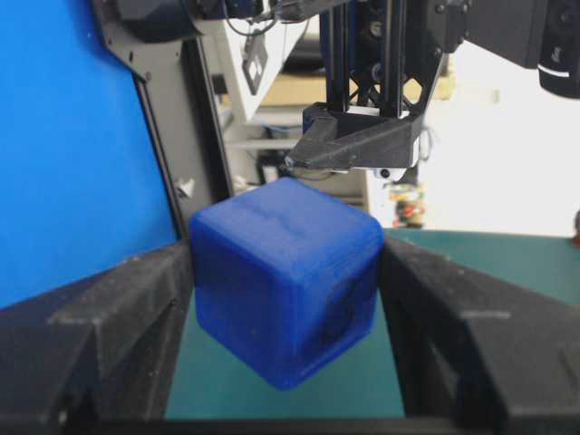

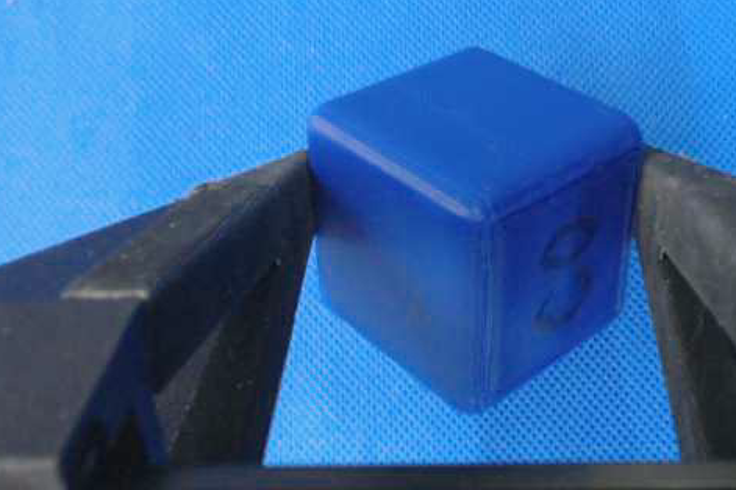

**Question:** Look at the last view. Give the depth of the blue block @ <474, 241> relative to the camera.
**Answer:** 13 cm

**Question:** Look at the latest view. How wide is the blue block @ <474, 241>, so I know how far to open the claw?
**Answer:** 5 cm

